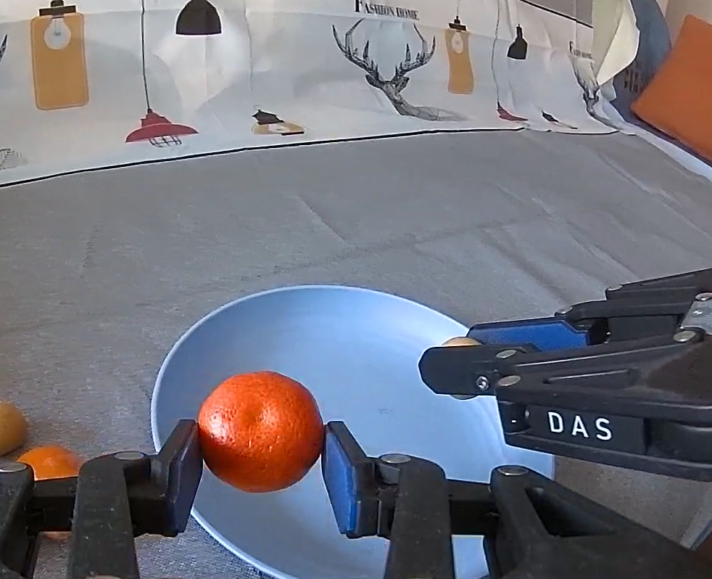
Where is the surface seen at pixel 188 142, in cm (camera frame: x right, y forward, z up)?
(-17.3, 53.6, 15.6)

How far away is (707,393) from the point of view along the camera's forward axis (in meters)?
0.10

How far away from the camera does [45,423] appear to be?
0.758 feet

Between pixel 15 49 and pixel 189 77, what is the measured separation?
20.7 centimetres

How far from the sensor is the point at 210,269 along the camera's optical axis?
368 millimetres

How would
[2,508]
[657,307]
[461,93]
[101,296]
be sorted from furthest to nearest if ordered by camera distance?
[461,93] > [101,296] > [657,307] > [2,508]

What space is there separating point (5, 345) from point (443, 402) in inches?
10.05

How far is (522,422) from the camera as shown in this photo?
147 mm

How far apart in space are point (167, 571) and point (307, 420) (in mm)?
107

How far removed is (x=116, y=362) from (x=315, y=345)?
115 mm

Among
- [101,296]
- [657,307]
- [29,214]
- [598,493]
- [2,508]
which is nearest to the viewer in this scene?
[2,508]

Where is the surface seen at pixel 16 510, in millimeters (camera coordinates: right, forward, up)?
(-53, 69, -36)

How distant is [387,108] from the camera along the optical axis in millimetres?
731

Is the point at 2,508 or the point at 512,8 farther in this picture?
the point at 512,8

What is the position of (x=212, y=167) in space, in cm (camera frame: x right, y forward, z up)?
(-13.6, 50.0, 11.8)

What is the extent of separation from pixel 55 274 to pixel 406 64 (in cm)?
61.7

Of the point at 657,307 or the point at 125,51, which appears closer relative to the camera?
the point at 657,307

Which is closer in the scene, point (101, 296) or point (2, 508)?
point (2, 508)

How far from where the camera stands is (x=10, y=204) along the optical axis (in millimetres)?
384

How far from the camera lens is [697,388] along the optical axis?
10.7cm

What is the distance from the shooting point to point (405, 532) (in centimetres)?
7.7

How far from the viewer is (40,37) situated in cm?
46.0

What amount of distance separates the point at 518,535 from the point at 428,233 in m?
0.41
